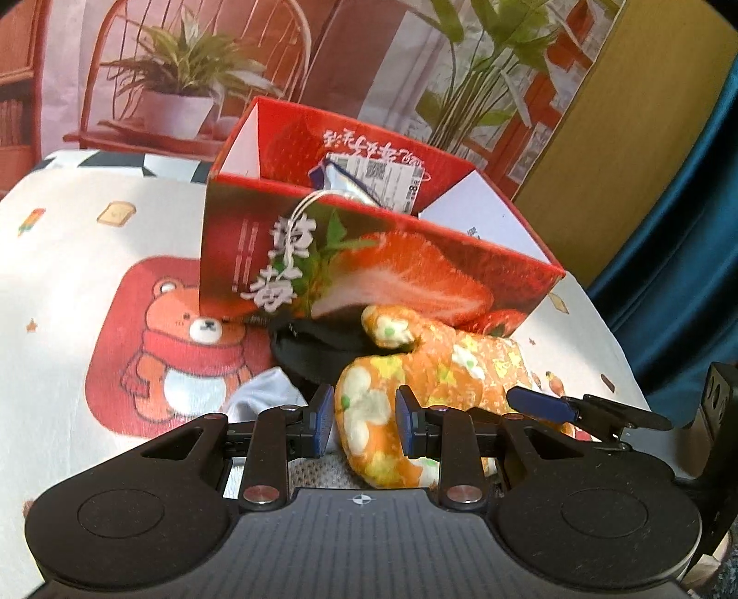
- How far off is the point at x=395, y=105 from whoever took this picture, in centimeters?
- Close to 54.2 centimeters.
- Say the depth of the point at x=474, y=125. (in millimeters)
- Depth: 576 millimeters.
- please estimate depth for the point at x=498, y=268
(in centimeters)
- That's 26.6 centimeters.
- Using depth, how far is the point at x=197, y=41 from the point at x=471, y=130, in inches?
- I get 21.0 inches.
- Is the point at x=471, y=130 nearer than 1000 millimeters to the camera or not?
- yes
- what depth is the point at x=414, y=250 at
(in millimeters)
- It's about 241 millimeters away.
